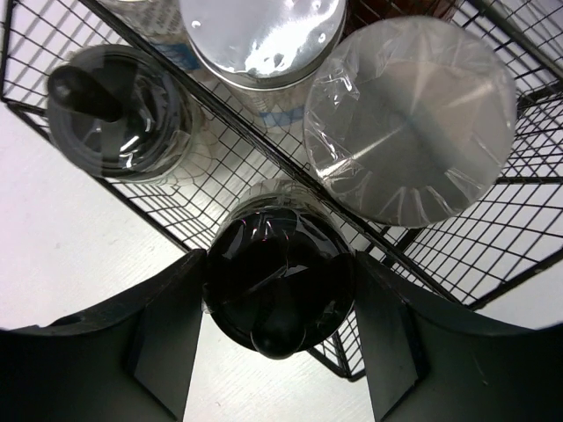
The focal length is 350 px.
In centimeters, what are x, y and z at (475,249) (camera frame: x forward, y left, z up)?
(29.8, -17.1, -3.4)

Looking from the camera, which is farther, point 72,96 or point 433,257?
point 433,257

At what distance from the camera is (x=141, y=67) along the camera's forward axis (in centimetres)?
15.3

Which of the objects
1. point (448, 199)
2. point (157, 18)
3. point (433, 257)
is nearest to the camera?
point (448, 199)

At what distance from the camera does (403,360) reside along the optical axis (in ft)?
0.28

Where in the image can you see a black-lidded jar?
(281, 299)

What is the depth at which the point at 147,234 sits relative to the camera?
30.8 centimetres

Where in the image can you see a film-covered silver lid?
(409, 122)

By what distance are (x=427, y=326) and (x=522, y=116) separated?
255 millimetres

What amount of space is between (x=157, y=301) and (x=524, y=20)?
1.171ft

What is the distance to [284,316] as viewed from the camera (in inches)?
4.49

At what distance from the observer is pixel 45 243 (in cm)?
31.2

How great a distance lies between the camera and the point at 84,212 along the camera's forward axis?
12.14 inches

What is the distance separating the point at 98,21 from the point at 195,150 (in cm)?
18.8

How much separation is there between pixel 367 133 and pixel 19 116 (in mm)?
190

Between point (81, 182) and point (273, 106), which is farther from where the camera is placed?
point (81, 182)

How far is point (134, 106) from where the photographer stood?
0.500ft

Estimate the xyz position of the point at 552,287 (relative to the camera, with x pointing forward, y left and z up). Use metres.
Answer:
(0.298, -0.238, -0.068)

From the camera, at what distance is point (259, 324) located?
0.377 feet
